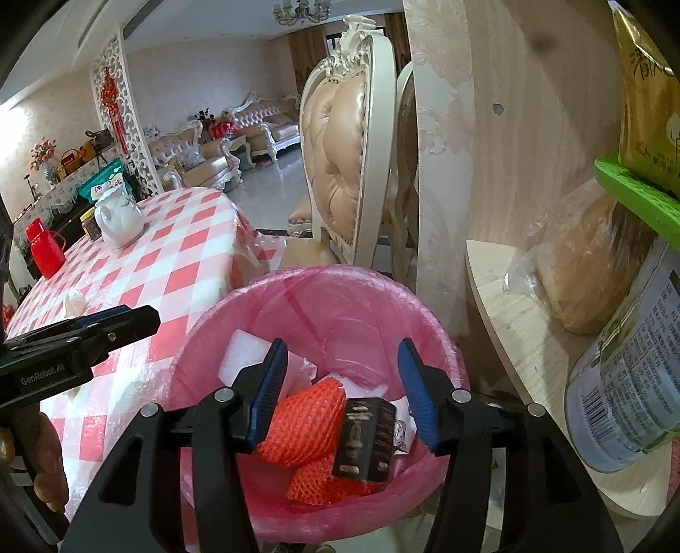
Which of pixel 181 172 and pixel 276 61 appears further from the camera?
pixel 276 61

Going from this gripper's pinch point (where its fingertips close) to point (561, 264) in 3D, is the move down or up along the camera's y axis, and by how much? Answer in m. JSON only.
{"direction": "up", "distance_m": 0.048}

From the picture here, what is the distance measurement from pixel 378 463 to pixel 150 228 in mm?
680

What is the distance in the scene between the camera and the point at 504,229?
21.9 centimetres

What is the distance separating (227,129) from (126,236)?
11.435ft

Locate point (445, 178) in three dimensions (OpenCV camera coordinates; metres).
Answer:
(0.105, -0.105, 0.240)

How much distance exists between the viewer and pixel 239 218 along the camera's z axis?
46.8cm

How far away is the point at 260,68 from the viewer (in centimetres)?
361.0

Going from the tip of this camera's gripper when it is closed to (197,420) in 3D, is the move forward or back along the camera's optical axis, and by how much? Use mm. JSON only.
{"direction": "back", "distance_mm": 68}

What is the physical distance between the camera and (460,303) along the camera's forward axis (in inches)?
12.97

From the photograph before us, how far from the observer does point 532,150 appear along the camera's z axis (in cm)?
15.9

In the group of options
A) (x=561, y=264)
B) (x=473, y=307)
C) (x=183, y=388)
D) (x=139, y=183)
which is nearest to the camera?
(x=561, y=264)

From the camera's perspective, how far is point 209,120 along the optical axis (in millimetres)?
2936

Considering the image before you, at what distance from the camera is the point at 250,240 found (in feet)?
1.650

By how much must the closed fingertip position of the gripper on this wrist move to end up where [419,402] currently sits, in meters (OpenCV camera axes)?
(0.026, 0.006, -0.047)

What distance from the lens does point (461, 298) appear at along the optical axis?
0.324 metres

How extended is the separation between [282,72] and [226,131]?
8.203ft

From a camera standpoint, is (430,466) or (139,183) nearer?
(430,466)

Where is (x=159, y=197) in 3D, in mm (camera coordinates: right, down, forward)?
(-661, -300, 738)

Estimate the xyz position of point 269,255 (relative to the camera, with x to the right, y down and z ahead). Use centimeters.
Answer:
(-22.1, -7.5, 76.5)

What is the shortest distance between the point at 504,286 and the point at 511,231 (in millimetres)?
68

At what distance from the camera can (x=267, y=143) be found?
3361 millimetres

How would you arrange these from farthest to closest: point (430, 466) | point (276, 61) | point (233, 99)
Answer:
point (276, 61) → point (233, 99) → point (430, 466)

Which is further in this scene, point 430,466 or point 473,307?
point 473,307

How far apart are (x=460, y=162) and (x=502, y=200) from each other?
5.7 centimetres

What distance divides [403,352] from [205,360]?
201 mm

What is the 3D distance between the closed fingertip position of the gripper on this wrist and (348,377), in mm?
244
